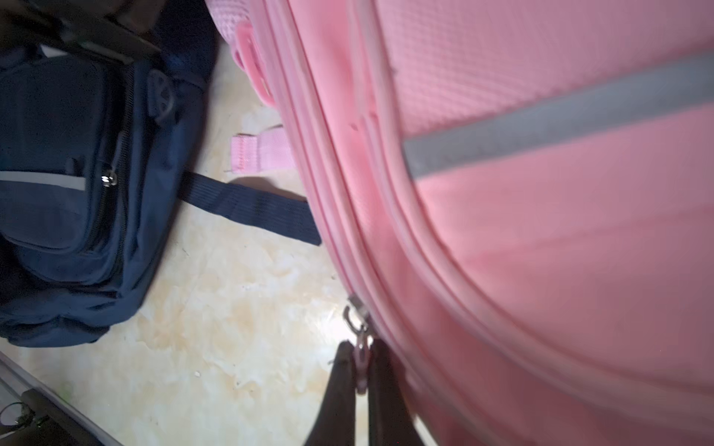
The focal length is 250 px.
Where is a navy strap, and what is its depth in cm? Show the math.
Position in the image: (249, 206)
Endpoints: (247, 224), (257, 190)
Size in pixels = sqrt((257 - 247)^2 + (224 - 190)^2) = 35 px
Real size: about 2.4 cm
Depth = focal length * real size / size in pixels = 250 * 2.4 / 35 = 17.1 cm
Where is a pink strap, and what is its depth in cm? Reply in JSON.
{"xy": [261, 152], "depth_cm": 18.0}
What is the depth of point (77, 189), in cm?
19.8
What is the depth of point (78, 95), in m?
0.207
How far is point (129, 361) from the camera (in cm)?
25.4
